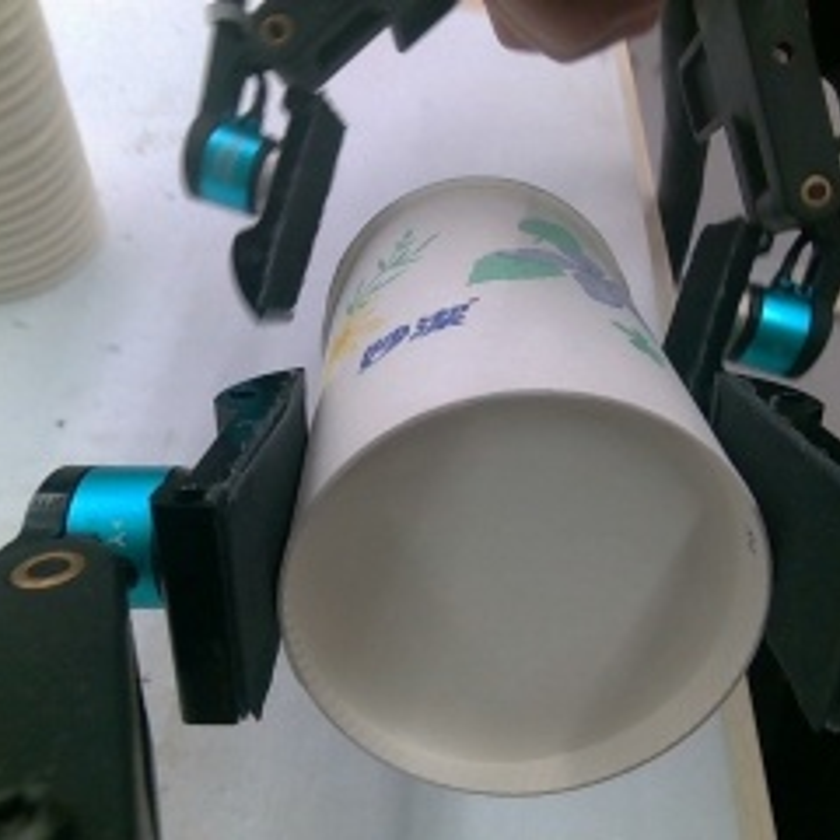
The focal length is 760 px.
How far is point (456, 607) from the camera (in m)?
0.085
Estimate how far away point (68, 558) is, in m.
0.071
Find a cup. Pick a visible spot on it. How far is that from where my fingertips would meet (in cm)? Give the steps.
Where the fingertips would meet: pixel (505, 470), depth ≈ 11.4 cm
Cup: pixel (526, 579), depth ≈ 8.4 cm
Forward = object depth - fingertip depth = 8.4 - 11.4 = -3.0 cm
Right of the fingertips ≈ 0.0 cm
Down from the fingertips ≈ 1.0 cm
Total distance = sqrt(forward^2 + right^2 + down^2) = sqrt((-3.0)^2 + 0.0^2 + 1.0^2) = 3.2 cm
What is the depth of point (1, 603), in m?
0.064
